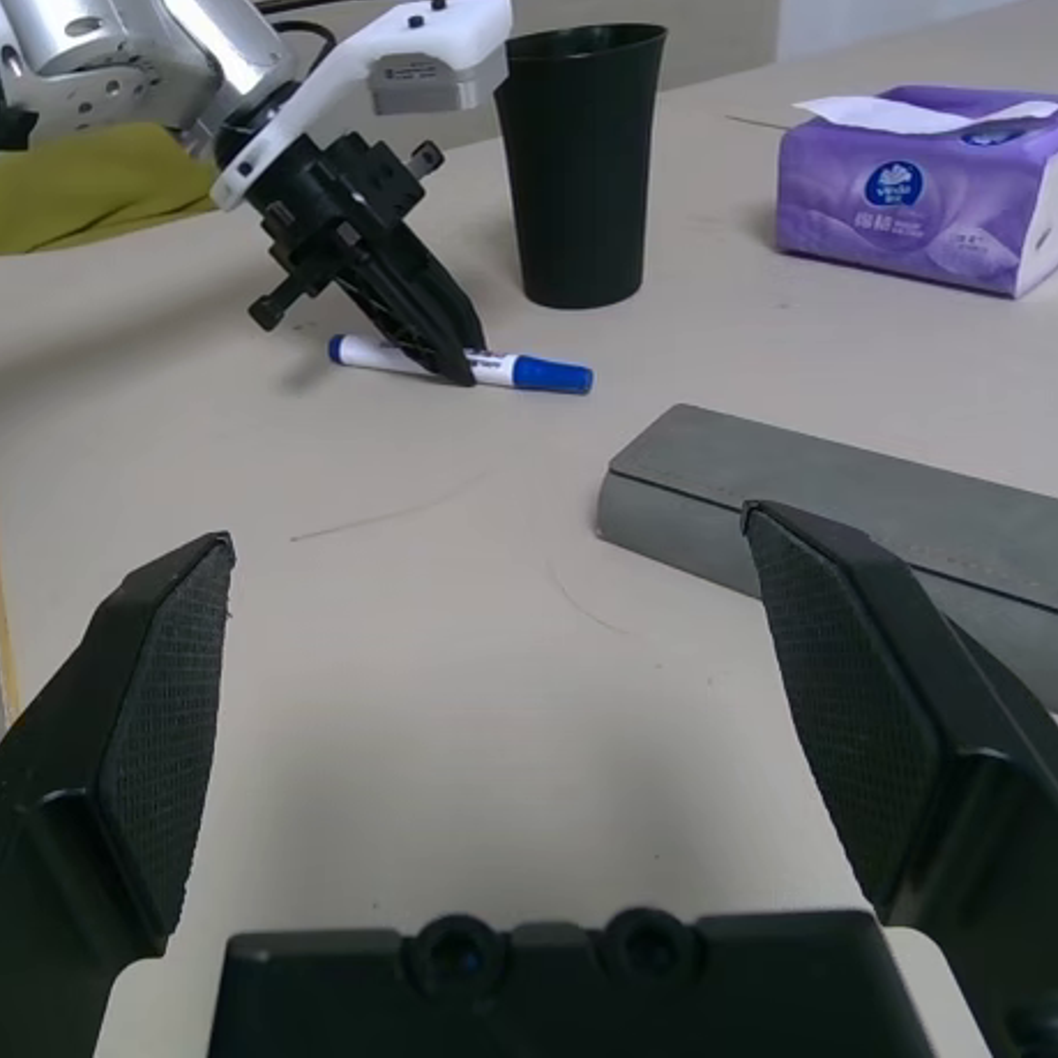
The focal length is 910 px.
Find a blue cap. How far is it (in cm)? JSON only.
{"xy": [531, 372], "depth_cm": 38.9}
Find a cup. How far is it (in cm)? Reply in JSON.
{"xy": [577, 100], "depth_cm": 39.4}
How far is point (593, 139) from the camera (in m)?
0.405
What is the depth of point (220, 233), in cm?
63.3
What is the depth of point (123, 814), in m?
0.084
